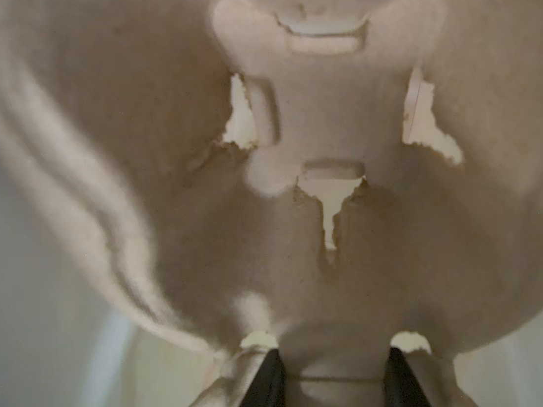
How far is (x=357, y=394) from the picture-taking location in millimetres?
86

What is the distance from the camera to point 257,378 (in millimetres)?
85

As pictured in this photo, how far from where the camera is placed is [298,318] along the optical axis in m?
0.090

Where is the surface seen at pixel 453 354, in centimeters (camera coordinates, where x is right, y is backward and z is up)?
(4.8, -8.3, -3.7)

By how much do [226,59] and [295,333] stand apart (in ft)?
0.214

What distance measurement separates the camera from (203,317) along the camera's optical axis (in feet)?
0.306

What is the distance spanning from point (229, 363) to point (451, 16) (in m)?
0.094

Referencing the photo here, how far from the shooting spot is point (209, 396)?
0.087 metres

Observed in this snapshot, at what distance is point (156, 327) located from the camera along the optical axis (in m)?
0.094

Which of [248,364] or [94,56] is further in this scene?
[248,364]

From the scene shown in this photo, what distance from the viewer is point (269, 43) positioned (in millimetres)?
66

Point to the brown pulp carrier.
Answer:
(310,122)

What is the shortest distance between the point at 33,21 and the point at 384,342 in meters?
0.094

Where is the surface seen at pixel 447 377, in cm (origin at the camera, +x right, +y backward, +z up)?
(4.4, -7.8, -4.0)

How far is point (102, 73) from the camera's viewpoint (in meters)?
0.065

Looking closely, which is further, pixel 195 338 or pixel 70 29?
pixel 195 338

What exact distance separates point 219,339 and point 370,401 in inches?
1.68

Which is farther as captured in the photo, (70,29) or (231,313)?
(231,313)
